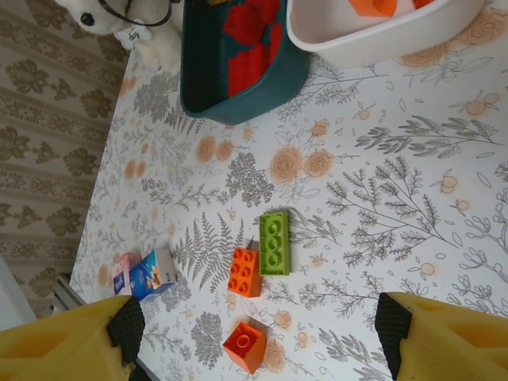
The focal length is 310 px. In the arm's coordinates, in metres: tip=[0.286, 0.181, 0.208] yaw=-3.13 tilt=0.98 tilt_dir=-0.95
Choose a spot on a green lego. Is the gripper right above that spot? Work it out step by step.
Green lego: pixel (275, 243)
Spot straight below the gripper: (424, 294)
Gap right in the image ≈ -0.134 m
Gap up in the image ≈ 0.053 m
Image right, in the arm's axes = (cos(yaw), sin(yaw)) = (cos(-3.13), sin(-3.13)) = (-1.000, -0.012)
Image up, in the arm's axes = (-sin(yaw), cos(yaw)) = (0.012, -1.000)
Move = gap right · image right + gap up · image up = -0.134 · (-1.000, -0.012) + 0.053 · (0.012, -1.000) = (0.135, -0.051) m
Target = tip + move = (0.286, 0.181) + (0.135, -0.051) = (0.421, 0.130) m
Length of the move = √(0.135² + (-0.051)²) = 0.144 m
Lined up (within 0.02 m)? 0.144 ≥ 0.02, so no
